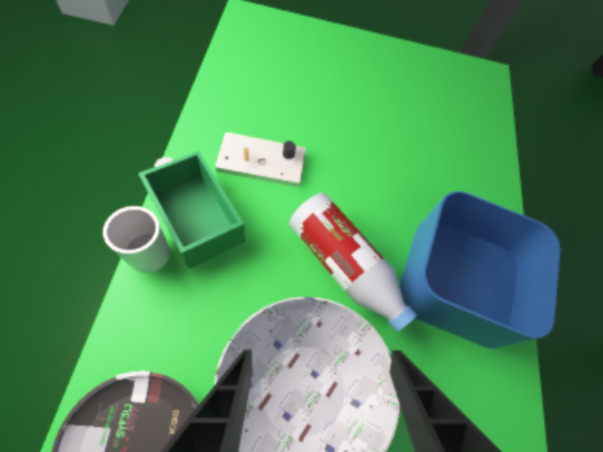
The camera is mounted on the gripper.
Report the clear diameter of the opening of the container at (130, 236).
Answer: 5 cm.
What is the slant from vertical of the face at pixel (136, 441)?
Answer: 90 deg.
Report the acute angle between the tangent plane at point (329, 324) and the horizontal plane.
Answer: 48 deg.
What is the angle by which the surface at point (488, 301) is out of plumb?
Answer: 90 deg.
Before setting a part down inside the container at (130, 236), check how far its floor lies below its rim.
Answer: 6 cm.
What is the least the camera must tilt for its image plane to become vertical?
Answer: 61 deg.
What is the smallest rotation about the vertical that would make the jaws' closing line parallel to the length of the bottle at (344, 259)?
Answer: 51 deg.
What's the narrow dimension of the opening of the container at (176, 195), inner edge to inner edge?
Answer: 7 cm.
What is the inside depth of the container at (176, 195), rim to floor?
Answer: 4 cm.
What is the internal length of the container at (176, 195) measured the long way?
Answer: 10 cm.
